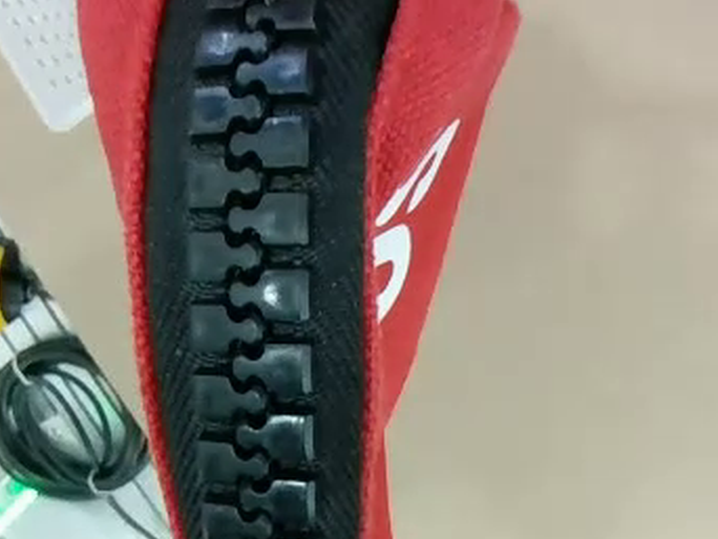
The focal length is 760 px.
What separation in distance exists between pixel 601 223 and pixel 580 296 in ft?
0.130

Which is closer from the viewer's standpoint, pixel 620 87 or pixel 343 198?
pixel 343 198

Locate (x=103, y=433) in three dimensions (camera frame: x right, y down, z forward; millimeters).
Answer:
(-210, 134, 598)

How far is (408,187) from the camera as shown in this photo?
0.094 metres

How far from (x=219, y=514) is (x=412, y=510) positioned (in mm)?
389

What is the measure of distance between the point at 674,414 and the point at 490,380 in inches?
4.16

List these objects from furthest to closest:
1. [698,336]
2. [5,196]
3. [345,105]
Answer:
1. [5,196]
2. [698,336]
3. [345,105]

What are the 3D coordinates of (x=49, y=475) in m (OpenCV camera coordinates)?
(-0.270, 0.178, 0.615)

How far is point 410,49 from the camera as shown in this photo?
0.081 metres

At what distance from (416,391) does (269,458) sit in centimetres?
34.8

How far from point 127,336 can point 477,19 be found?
38.7cm

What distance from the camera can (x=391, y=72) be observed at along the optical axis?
0.256 ft

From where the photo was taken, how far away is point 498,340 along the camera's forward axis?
0.397 metres

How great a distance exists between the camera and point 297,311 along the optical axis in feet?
0.237

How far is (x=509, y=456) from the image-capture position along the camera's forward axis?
419mm

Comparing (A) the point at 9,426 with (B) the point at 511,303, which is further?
(A) the point at 9,426

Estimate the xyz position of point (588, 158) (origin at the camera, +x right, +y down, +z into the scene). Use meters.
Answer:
(0.111, -0.055, 0.359)

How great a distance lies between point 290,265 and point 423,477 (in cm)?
38.4

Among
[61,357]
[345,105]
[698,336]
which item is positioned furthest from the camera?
[61,357]

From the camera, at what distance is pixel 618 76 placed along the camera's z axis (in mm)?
343

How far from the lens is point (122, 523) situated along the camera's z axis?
63.0cm

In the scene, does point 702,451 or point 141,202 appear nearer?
point 141,202

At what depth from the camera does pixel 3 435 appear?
61.1 cm
